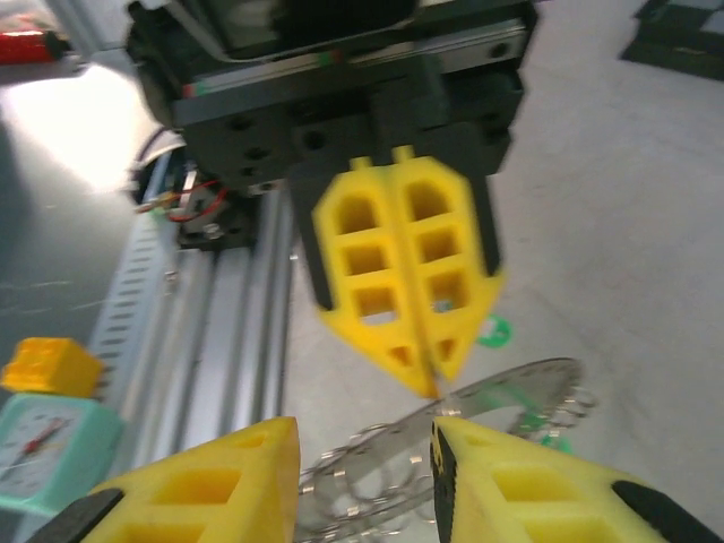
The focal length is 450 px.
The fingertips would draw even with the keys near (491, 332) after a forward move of 7 inches.
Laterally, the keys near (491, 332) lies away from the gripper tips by 3 inches right.
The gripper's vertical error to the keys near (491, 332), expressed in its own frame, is 4 inches down.
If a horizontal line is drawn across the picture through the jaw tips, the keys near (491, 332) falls above it.
